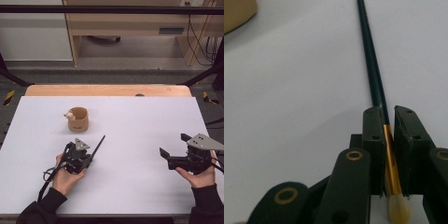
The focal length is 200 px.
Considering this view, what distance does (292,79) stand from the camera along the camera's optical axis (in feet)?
0.440

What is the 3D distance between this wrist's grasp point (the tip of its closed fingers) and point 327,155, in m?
0.035

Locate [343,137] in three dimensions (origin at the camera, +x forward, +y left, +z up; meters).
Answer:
(0.115, -0.005, -0.014)

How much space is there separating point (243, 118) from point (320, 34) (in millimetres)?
75

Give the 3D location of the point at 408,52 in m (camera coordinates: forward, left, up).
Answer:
(0.132, -0.049, 0.040)

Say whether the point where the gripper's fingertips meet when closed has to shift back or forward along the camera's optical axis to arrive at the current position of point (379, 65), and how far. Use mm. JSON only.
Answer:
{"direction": "forward", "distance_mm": 20}

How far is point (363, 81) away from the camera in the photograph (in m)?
0.127

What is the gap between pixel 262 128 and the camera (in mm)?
123

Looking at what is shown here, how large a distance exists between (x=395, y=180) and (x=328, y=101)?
2.45 inches

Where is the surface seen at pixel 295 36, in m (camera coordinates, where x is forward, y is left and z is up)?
(0.148, 0.028, 0.053)

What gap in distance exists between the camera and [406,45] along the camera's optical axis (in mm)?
135

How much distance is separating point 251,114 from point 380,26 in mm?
104

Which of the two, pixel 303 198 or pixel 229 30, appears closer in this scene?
pixel 303 198

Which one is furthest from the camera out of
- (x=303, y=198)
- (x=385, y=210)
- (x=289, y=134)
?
(x=289, y=134)

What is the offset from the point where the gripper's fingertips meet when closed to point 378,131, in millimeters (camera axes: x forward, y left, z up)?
(-34, 10, 0)

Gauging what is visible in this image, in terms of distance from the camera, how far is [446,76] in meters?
0.122

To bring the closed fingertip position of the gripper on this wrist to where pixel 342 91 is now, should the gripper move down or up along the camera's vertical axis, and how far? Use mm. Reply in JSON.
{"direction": "up", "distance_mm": 20}

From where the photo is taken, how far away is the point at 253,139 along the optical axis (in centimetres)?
12.1

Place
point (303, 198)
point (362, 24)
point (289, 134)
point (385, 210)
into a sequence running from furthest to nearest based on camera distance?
point (362, 24) > point (289, 134) > point (385, 210) > point (303, 198)

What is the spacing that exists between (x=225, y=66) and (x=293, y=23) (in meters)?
0.054

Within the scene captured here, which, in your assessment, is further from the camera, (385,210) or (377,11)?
(377,11)

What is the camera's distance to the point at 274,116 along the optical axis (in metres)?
0.125

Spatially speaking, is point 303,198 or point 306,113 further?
point 306,113

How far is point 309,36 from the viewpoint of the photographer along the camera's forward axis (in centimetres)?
14.6

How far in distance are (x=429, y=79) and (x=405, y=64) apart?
0.019 m

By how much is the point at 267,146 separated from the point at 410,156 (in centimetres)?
8.1

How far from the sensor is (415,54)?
131 mm
